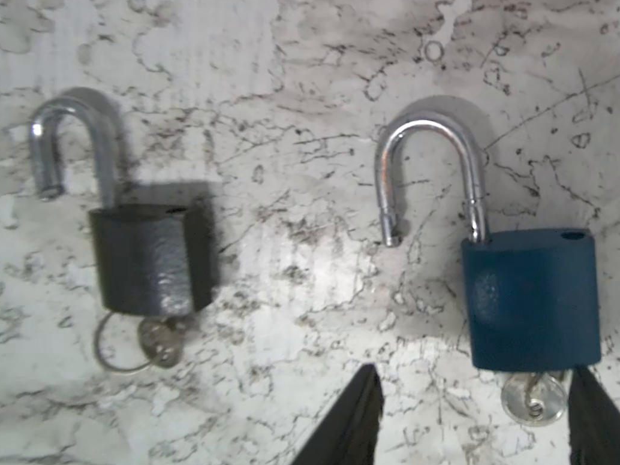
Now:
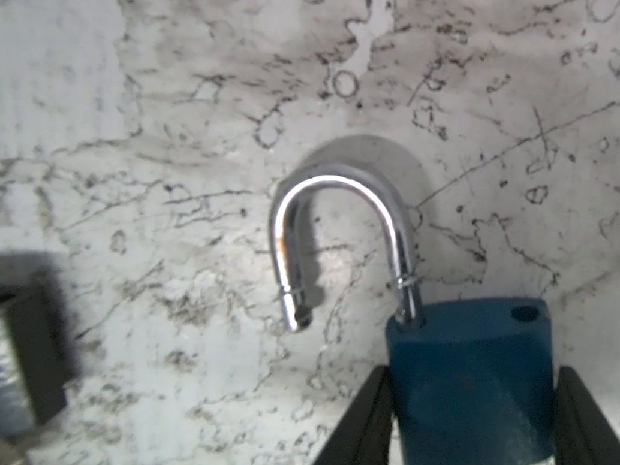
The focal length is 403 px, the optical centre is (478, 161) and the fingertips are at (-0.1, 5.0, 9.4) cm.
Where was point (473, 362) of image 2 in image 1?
[530, 270]
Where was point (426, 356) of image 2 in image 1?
[491, 264]
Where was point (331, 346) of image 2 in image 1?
[412, 266]
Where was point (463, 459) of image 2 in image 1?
[521, 353]
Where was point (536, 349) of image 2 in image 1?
[584, 264]
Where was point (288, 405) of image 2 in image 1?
[375, 316]
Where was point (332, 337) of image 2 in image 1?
[413, 259]
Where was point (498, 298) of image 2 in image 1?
[549, 228]
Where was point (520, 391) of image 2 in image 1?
[569, 298]
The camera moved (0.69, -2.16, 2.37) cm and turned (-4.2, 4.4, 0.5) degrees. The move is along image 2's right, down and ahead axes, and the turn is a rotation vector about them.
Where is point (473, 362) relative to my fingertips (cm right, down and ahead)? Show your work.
In image 1: (530, 270)
Lens distortion: small
Corrected for the turn = (530, 270) rotated by (4.2, -4.4, -0.5) degrees = (499, 238)
Parallax in y = 238 - 362 = -124 px
Pixels from centre = 238 - 161 = 77 px
Depth = (focal length × move down - pixels from centre × move ahead) / parallax = (403 × (-2.16) - 77 × 2.37) / (-124) = (-870.48 - 182.49) / (-124) = -1052.97 / (-124) = 8.5 cm
Right of the camera ≈ -0.1 cm
Down from the camera ≈ 4.0 cm
Offset = (right, down, depth) - fingertips = (-0.1, 4.0, 8.5) - (-0.1, 5.0, 9.4) = (0.0, -1.0, -0.9) cm
Would the fingertips close on that exact spot? maybe
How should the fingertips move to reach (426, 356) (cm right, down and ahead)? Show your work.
In image 1: (491, 264)
Lens distortion: small
Corrected for the turn = (491, 264) rotated by (4.2, -4.4, -0.5) degrees = (461, 233)
Parallax in y = 233 - 356 = -123 px
Pixels from centre = 233 - 161 = 72 px
Depth = (focal length × move down - pixels from centre × move ahead) / parallax = (403 × (-2.16) - 72 × 2.37) / (-123) = (-870.48 - 170.64) / (-123) = -1041.12 / (-123) = 8.5 cm
Right of the camera ≈ -1.1 cm
Down from the camera ≈ 3.9 cm
Offset = (right, down, depth) - fingertips = (-1.1, 3.9, 8.5) - (-0.1, 5.0, 9.4) = (-1.0, -1.1, -0.9) cm
Would the fingertips close on that exact spot? maybe
